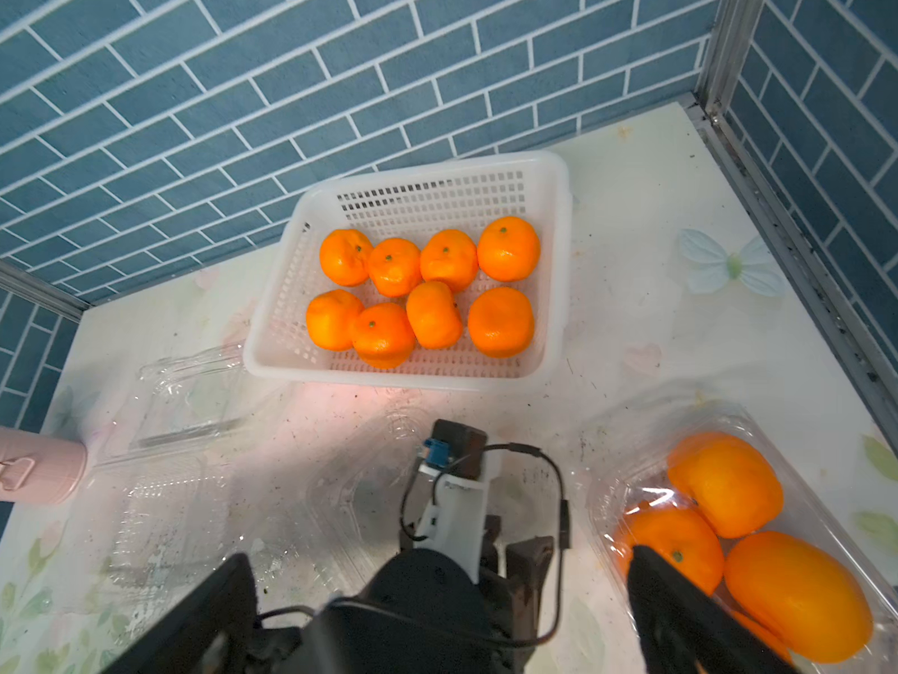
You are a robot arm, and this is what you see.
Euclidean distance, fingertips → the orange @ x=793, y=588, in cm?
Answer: 30.1 centimeters
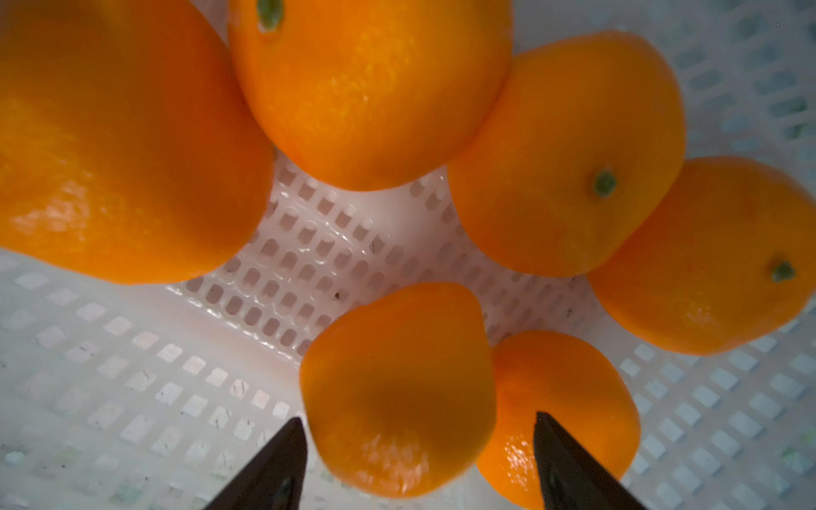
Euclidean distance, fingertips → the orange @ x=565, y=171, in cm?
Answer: 8.6 centimeters
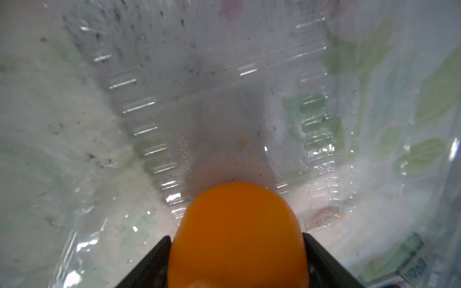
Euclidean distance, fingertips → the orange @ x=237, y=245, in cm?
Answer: 2.7 centimeters
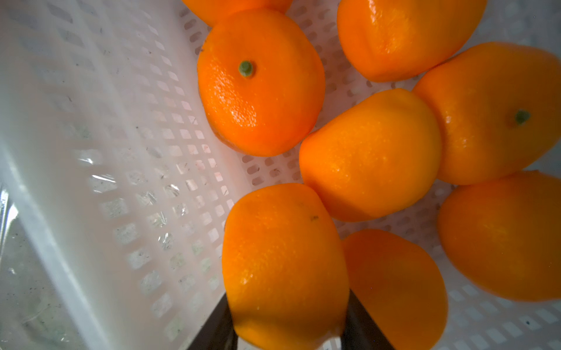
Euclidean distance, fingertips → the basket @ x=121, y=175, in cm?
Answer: 8.5 centimeters
